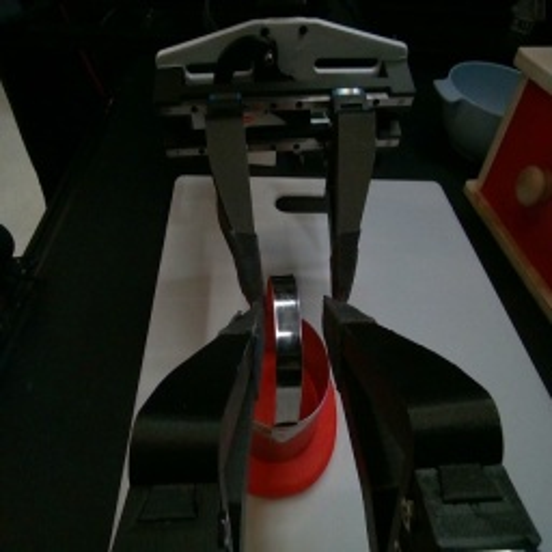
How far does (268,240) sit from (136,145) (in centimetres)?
19.0

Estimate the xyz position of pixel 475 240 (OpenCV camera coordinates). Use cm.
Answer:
(19.5, -2.6, 32.7)

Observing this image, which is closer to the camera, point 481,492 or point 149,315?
point 481,492

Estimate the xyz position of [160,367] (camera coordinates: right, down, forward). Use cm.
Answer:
(-8.0, 4.7, 23.3)

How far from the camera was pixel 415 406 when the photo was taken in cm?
7.3

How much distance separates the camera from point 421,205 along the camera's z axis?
35.0cm

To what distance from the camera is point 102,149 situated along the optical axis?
0.374 meters

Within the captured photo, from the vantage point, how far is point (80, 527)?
0.178m

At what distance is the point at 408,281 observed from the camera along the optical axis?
0.292 meters

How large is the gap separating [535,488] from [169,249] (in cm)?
29.4

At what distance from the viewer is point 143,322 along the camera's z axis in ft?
0.831

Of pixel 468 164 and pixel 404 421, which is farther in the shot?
pixel 468 164

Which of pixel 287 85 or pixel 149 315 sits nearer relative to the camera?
pixel 287 85

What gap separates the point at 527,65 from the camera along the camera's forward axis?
27.1 cm

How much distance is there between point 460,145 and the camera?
392mm

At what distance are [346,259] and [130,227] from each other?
210 mm

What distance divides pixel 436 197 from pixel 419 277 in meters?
0.101

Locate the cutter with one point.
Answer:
[287, 356]
